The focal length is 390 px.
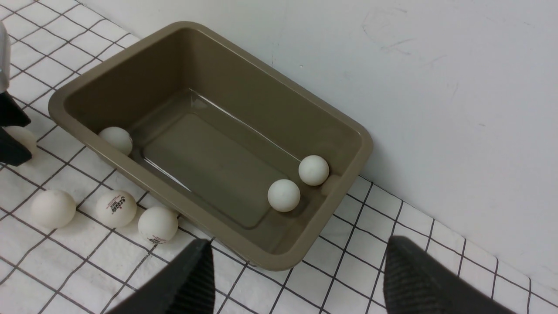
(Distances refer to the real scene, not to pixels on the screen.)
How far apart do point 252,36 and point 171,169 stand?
19.8cm

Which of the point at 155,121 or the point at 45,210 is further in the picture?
the point at 155,121

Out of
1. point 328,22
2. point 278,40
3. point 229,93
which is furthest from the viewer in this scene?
point 229,93

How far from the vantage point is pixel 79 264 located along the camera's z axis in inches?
15.88

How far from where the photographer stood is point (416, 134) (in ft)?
1.587

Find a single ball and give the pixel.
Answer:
(115,139)

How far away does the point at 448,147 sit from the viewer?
47.3 cm

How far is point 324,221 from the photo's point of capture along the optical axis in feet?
1.325

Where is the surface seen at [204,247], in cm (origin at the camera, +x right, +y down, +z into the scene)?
(-2.2, 2.3, 10.6)

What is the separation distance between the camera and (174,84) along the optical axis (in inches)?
21.76

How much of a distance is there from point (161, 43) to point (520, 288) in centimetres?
56.7

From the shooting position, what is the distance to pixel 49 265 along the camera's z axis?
1.295 feet

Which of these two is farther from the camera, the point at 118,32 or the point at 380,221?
the point at 118,32

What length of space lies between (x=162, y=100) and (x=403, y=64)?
12.59 inches

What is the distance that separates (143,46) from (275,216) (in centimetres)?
26.1

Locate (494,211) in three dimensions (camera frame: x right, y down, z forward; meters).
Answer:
(0.262, 0.060, 0.504)

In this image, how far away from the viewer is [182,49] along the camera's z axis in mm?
531

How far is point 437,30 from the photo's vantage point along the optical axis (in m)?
0.391
